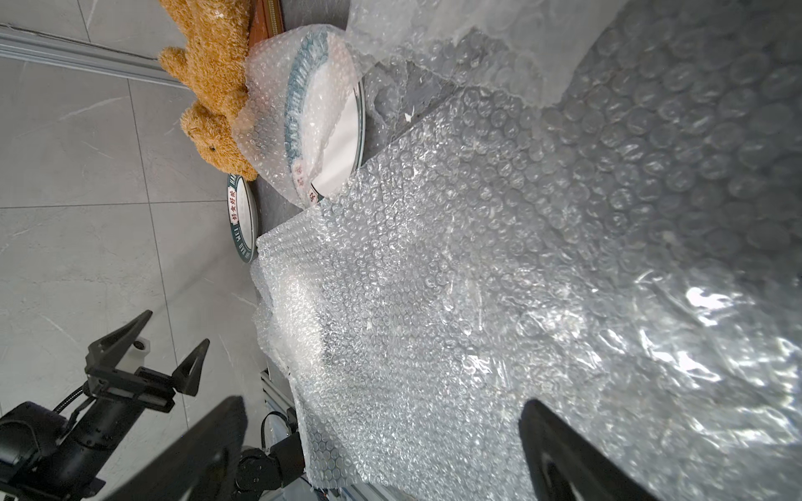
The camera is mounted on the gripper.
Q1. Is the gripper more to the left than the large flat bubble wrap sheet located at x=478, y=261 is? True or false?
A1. True.

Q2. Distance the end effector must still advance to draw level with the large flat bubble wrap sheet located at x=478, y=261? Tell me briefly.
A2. Close to 4.4 in.

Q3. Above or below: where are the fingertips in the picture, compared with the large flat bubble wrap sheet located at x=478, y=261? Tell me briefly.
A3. In the picture, the fingertips are below the large flat bubble wrap sheet located at x=478, y=261.

